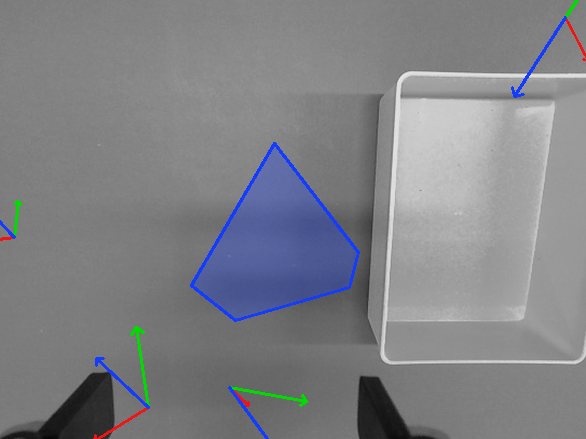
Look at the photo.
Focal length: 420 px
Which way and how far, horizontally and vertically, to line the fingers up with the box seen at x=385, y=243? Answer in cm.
right by 14 and up by 2
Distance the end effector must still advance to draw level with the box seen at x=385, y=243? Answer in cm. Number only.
30
